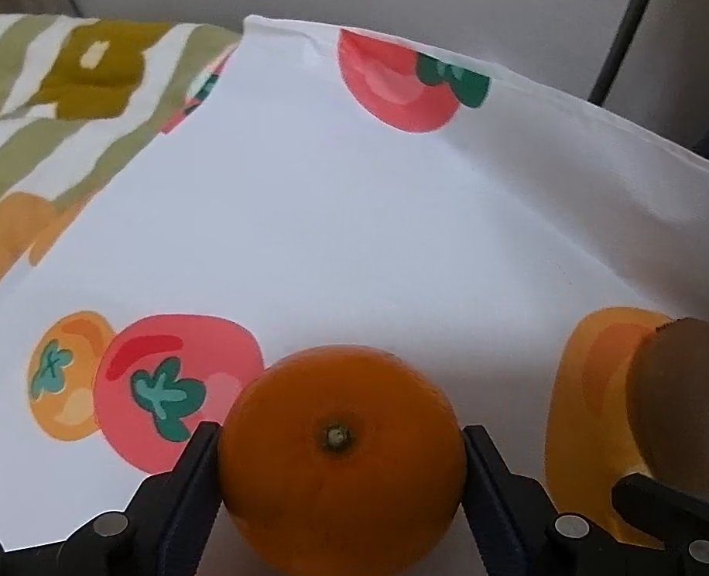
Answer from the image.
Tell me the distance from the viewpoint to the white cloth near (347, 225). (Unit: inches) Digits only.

6.9

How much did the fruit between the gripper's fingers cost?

The photo can't tell us what the fruit cost.

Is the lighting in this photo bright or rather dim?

The lighting is rather dim, with soft shadows on the right side.

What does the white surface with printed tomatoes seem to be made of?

It seems to be made of fabric.

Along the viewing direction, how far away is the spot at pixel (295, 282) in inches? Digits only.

6.5

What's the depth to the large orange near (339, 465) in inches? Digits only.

3.2

